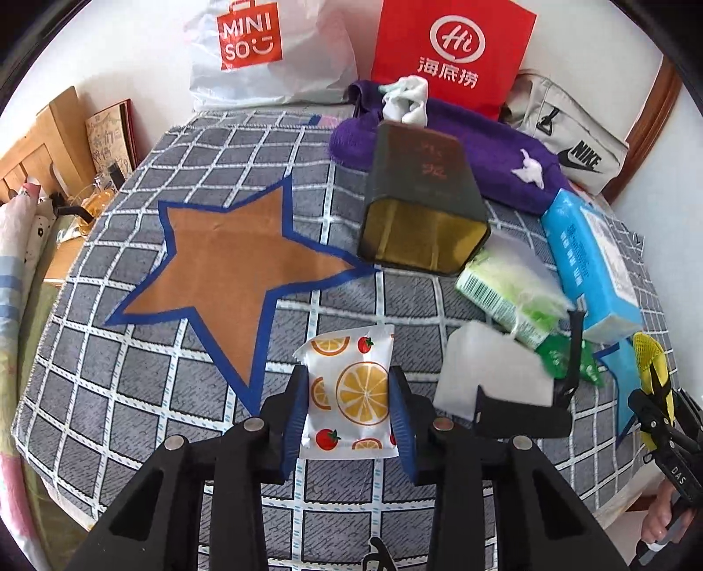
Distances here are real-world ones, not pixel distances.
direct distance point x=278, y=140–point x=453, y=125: 27.1 cm
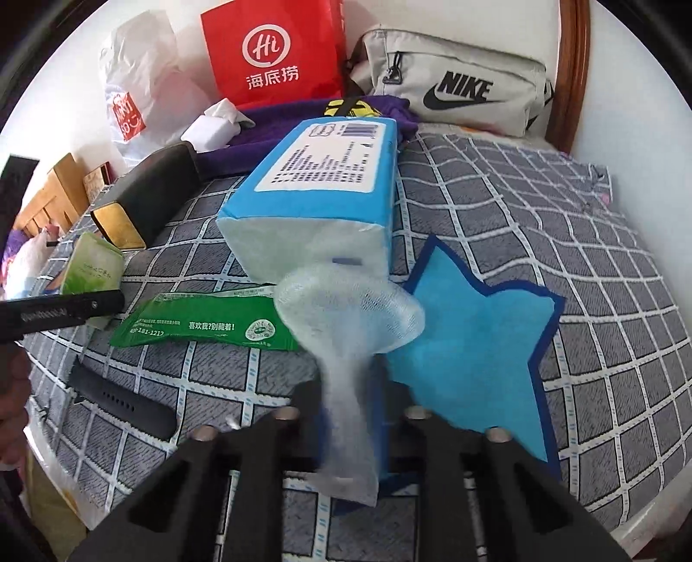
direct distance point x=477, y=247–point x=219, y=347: 17.7 cm
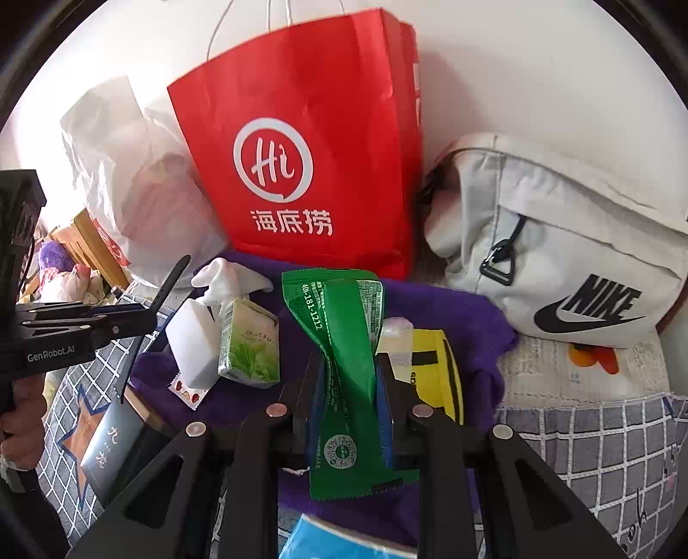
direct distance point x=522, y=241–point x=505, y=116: 15.4 cm
